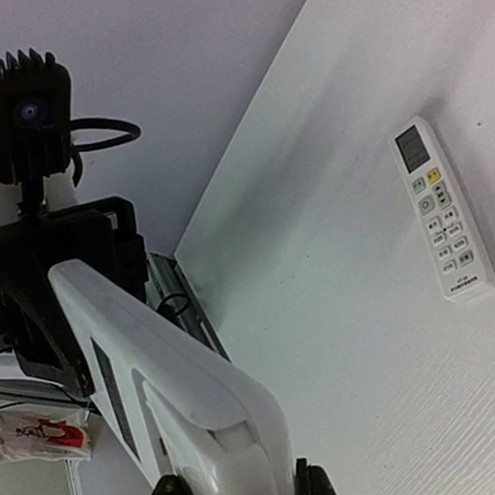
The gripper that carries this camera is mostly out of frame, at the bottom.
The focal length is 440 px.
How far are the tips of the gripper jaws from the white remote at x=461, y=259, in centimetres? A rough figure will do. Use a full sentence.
The Euclidean distance from the gripper fingertips to the white remote at x=461, y=259 is 23 centimeters.
